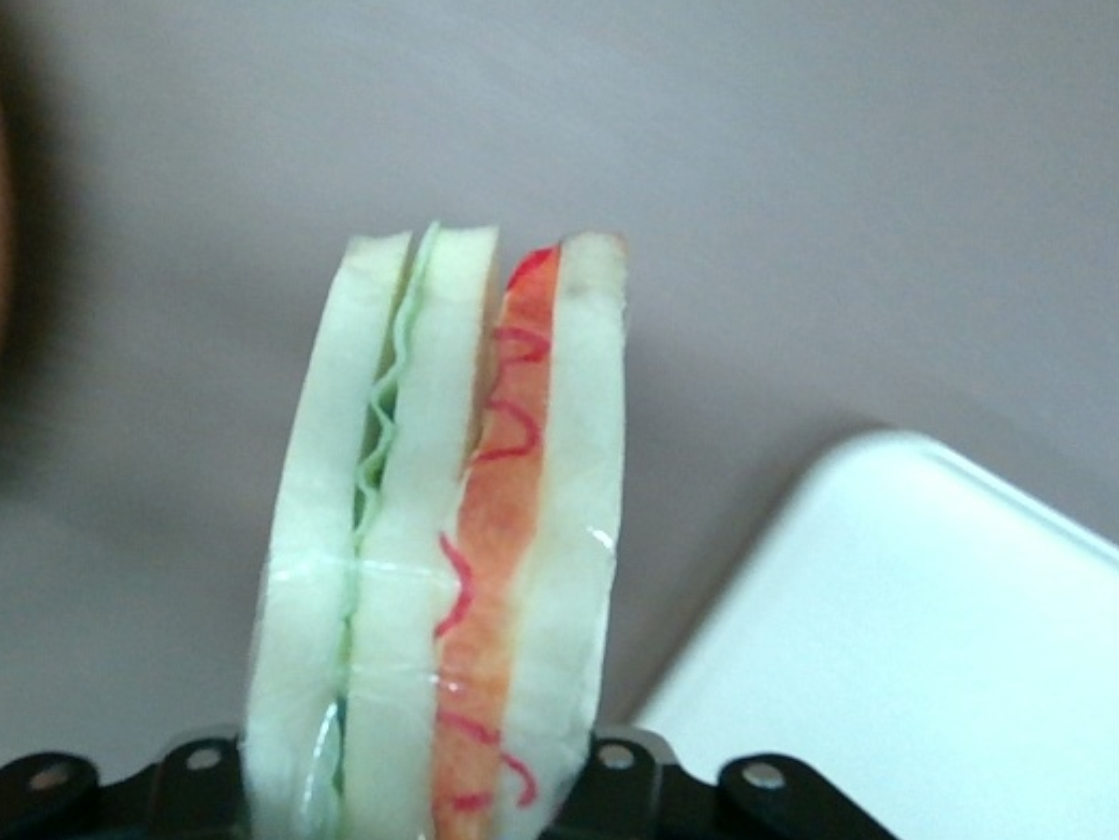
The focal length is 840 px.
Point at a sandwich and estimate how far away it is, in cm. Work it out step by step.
Location: (432, 630)
Edge pixels: (269, 555), (608, 597)
Size in the image = √((608 − 269)² + (597 − 555)²) = 342 px
Physical size ≈ 4.9 cm
Depth = focal length × physical size / size in the image = 840 × 4.9 / 342 = 12.0 cm
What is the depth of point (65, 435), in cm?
30.1
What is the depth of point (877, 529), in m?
0.302
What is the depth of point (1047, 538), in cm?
30.1
